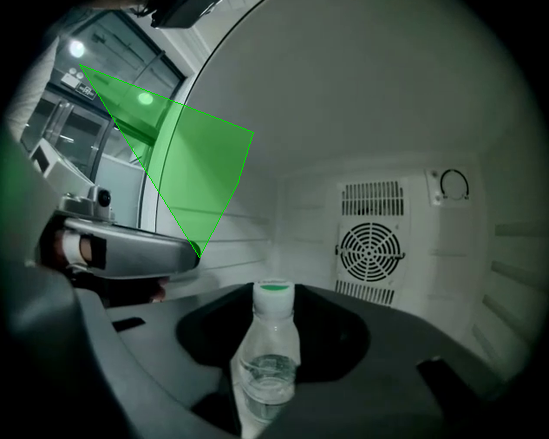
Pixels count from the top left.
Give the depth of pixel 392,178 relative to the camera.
That's 136 mm.

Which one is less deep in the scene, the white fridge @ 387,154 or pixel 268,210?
Pretty sure it's the white fridge @ 387,154.

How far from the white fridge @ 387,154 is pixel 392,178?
Somewhere around 33 mm.

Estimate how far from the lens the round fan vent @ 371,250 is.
The depth is 145 mm.

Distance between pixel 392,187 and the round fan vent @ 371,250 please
That's roughly 90 mm.

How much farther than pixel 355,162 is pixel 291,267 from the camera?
73 mm more distance.

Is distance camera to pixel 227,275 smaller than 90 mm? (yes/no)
no

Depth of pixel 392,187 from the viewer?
The depth is 138 mm.

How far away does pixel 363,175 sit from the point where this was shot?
It's roughly 164 mm from the lens.

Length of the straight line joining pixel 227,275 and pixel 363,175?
About 261 mm apart.

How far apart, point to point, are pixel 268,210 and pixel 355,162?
Looks like 172 mm.

